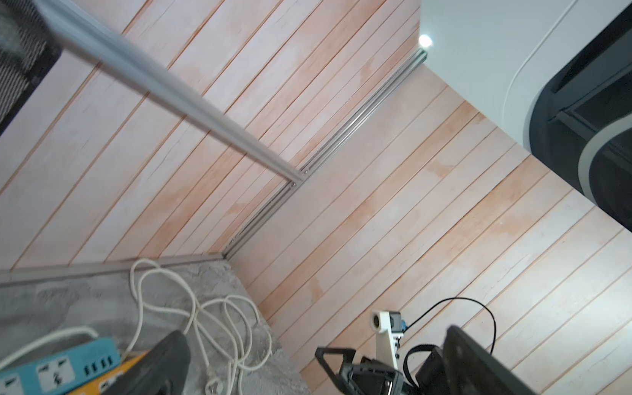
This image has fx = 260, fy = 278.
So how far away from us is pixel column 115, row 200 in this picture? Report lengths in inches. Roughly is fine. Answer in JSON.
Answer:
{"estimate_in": 18}
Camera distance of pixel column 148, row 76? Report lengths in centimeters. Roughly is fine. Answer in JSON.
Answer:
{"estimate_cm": 32}
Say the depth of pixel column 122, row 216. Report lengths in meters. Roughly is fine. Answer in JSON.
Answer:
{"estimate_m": 0.50}
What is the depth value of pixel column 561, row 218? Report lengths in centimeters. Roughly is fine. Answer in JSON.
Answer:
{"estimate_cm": 71}
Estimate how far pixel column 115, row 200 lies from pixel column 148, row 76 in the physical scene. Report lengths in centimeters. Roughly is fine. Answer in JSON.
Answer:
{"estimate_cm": 26}
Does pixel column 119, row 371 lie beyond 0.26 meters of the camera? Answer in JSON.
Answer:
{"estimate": true}
